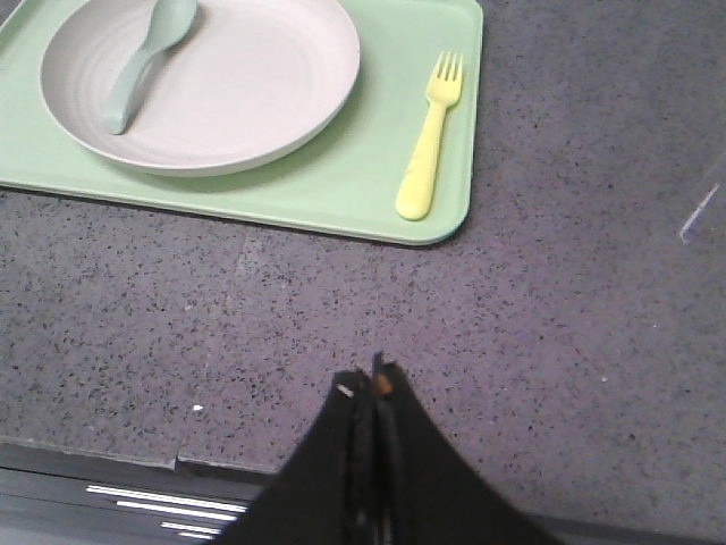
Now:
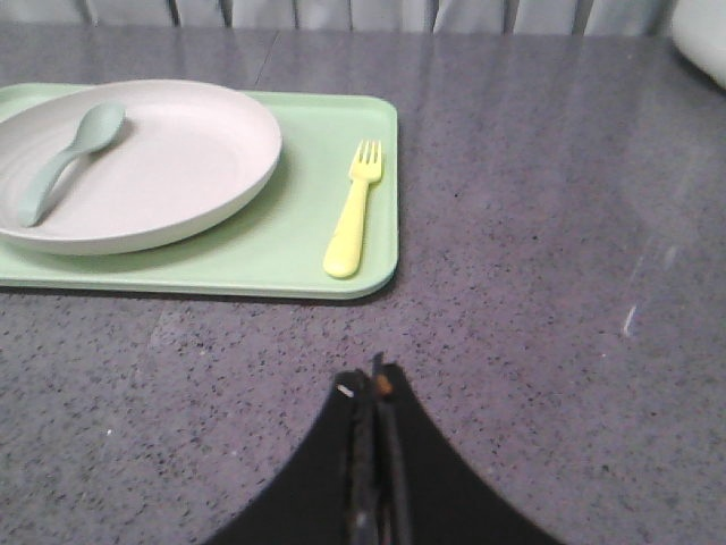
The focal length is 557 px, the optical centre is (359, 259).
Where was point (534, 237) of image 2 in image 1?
[610, 186]
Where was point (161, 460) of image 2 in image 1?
[253, 384]
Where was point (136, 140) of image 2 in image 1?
[210, 31]
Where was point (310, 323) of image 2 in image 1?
[379, 264]
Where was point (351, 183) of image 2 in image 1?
[427, 105]
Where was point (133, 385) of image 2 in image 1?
[225, 311]
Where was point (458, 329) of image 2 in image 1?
[519, 285]
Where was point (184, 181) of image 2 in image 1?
[260, 86]
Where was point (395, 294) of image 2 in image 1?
[462, 240]
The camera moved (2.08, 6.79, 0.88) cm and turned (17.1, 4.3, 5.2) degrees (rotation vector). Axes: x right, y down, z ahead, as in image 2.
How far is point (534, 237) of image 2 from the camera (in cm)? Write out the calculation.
Same point in image 1: (610, 186)
Lens distortion: small
Without the rotation = (610, 186) rotated by (-17.1, -4.3, -5.2) degrees = (561, 333)
Parallax in y = 333 - 237 = 96 px
Pixels from centre = 333 - 259 = 74 px
Depth = (focal length * move down - pixels from centre * move ahead) / parallax = (557 * 6.79 - 74 * 0.88) / 96 = (3782.03 - 65.12) / 96 = 3716.91 / 96 = 38.7 cm
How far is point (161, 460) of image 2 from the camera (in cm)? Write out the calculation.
Same point in image 1: (253, 384)
Lens distortion: small
Without the rotation = (253, 384) rotated by (-17.1, -4.3, -5.2) degrees = (214, 595)
Parallax in y = 595 - 460 = 135 px
Pixels from centre = 595 - 259 = 336 px
Depth = (focal length * move down - pixels from centre * move ahead) / parallax = (557 * 6.79 - 336 * 0.88) / 135 = (3782.03 - 295.68) / 135 = 3486.35 / 135 = 25.8 cm
